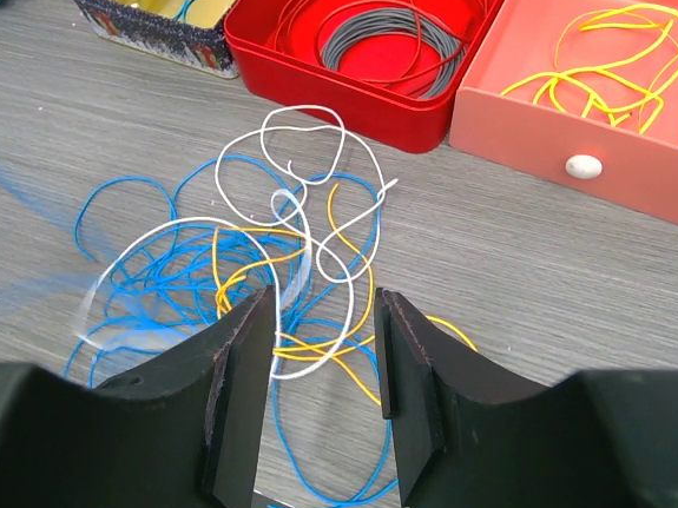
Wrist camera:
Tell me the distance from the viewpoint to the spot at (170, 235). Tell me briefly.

Around 351mm.

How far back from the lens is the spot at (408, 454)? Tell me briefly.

Looks like 99mm.

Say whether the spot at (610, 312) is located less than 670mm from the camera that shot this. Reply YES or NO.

YES

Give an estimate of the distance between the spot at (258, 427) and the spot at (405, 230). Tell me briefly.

Roughly 232mm.

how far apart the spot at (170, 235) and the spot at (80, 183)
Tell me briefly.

Looks like 99mm.

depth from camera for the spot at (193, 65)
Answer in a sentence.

I'd estimate 405mm.

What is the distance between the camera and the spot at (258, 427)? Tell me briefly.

Around 120mm.

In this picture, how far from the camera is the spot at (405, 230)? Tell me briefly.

Approximately 333mm.

